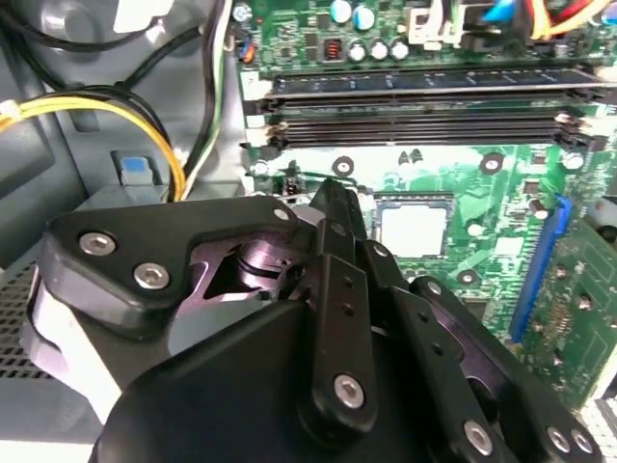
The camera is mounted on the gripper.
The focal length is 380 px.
- Find the depth of the cpu near (415, 227). Use inches. Return JSON.
- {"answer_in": 8.3}
- From where the camera sits, does the point at (26, 149) lie nearer than the point at (97, 354)? Return JSON.
- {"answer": false}
- Estimate how far the cpu near (415, 227) lies from the point at (562, 342) in the physical scene. Use inches. Return JSON.
- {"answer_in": 3.8}
- Estimate the distance from the camera to the point at (383, 106). Use inches. Return JSON.
- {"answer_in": 7.1}
- From where this photo was taken, how far away is the point at (562, 342), in inches? Return JSON.
- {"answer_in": 7.7}
- How far away does the point at (587, 168) sit from the point where this was shot, in inches? Return JSON.
- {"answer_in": 7.5}
- From where this photo was taken, how far away is the point at (314, 368), in inches? Return JSON.
- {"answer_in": 2.5}
- The point at (14, 443) is how far from the camera, in inches? Return JSON.
- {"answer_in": 3.9}
